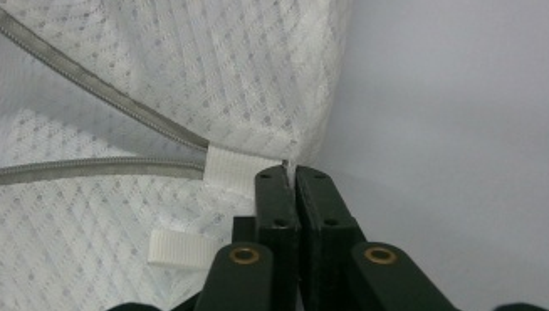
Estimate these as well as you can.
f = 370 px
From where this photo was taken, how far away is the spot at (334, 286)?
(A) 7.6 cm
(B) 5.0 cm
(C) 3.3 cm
(A) 7.6 cm
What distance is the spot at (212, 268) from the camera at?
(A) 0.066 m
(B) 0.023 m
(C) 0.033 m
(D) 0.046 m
(A) 0.066 m
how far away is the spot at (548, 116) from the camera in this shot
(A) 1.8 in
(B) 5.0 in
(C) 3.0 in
(B) 5.0 in
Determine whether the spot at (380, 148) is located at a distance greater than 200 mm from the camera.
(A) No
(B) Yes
(A) No
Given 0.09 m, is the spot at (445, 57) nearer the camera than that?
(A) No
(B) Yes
(A) No
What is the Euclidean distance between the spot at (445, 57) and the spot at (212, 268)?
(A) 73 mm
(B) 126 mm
(B) 126 mm
